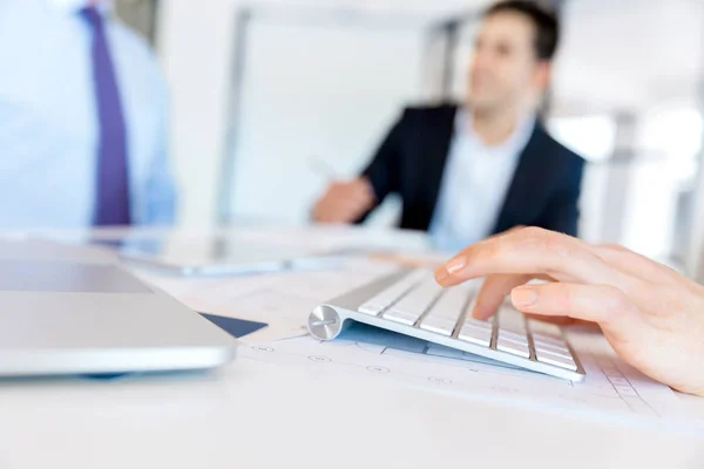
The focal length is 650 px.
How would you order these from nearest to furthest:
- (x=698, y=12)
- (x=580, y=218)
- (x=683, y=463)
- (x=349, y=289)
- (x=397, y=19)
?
(x=683, y=463), (x=349, y=289), (x=580, y=218), (x=698, y=12), (x=397, y=19)

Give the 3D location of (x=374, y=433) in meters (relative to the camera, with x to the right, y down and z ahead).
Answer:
(0.01, 0.09, 0.28)

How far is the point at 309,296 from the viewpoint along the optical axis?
62 centimetres

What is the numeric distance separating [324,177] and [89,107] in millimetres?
3612

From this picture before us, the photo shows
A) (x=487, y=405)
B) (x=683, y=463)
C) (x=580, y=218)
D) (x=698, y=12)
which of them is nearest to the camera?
(x=683, y=463)

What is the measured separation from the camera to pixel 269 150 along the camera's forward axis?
16.7 ft

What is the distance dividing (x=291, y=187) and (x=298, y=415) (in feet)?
15.9

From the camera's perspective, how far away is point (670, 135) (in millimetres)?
4055

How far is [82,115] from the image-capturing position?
1521mm

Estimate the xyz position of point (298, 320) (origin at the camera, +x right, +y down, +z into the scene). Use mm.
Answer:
(-41, 66, 493)

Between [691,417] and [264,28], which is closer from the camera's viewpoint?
[691,417]

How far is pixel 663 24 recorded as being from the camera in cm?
392

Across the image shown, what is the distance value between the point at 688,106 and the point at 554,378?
4.12 metres

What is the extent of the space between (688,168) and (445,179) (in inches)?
102

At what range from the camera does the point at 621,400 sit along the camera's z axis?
38 centimetres

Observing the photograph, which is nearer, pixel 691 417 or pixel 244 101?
pixel 691 417

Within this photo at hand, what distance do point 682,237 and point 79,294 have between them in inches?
159

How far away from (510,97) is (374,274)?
61.3 inches

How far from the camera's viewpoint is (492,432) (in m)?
0.30

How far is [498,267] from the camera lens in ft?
1.53

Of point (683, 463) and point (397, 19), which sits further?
point (397, 19)

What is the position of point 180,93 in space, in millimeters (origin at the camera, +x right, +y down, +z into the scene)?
(-1256, -1033, 4727)

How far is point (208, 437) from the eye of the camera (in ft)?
0.83
